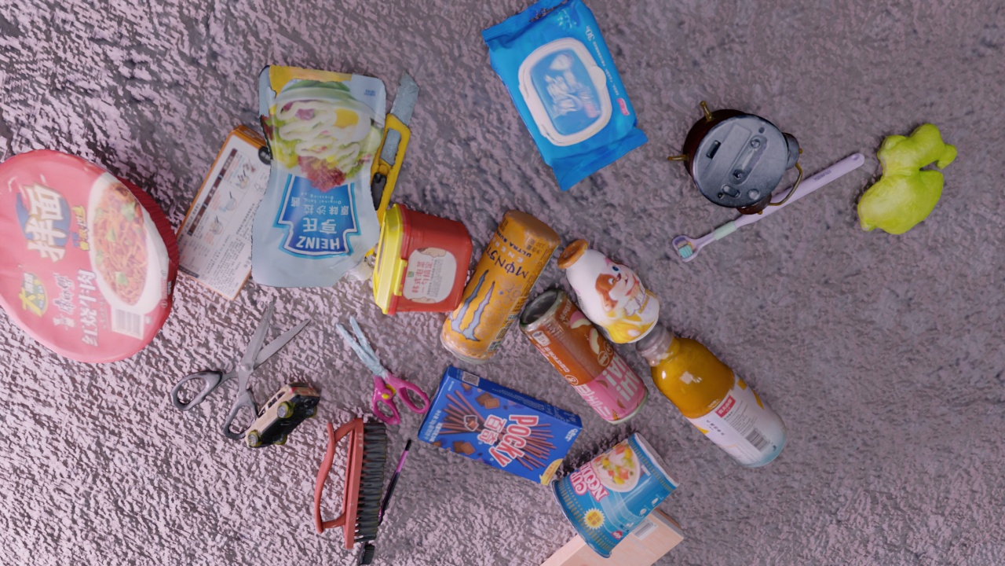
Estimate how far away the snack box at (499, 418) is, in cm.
77.1
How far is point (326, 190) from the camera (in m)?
0.61
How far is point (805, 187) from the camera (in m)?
0.67
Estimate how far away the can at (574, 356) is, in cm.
72.1
